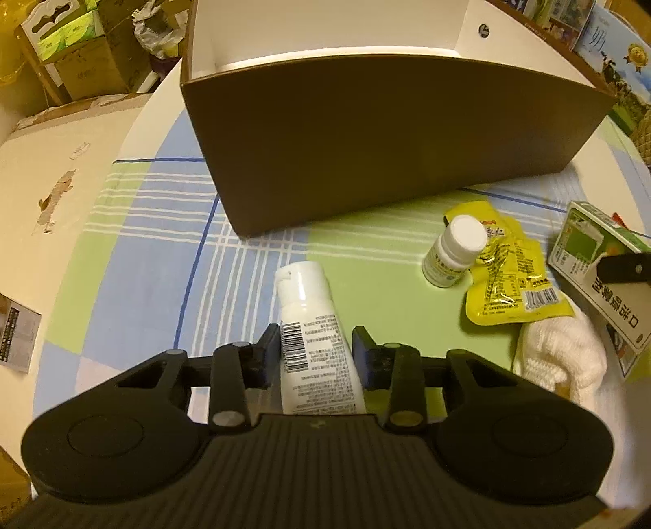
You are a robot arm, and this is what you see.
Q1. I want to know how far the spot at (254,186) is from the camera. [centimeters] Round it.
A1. 16

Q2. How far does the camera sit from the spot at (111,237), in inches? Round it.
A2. 8

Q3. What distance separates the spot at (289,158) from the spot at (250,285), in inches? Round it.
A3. 3

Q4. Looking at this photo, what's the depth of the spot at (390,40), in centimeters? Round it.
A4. 31

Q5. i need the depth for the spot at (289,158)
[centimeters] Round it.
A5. 14

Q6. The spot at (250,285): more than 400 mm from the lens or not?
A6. Nope.

